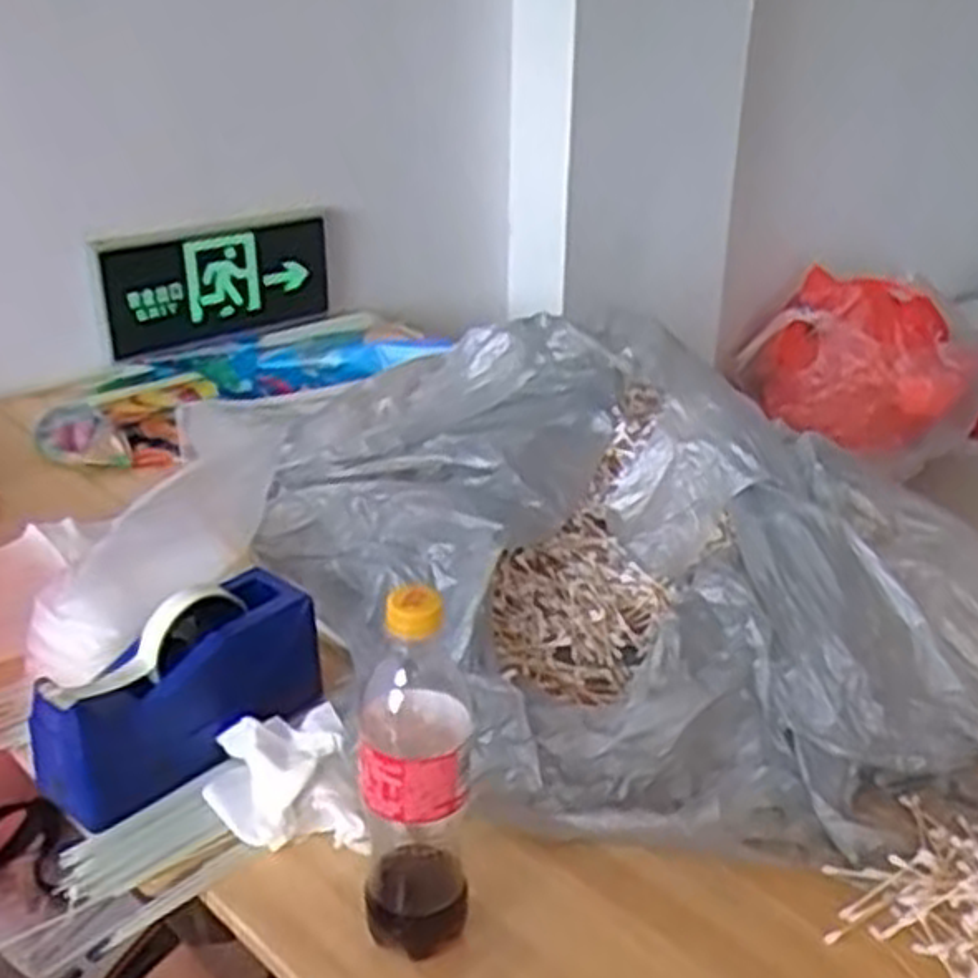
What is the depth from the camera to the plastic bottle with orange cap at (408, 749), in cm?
67.3
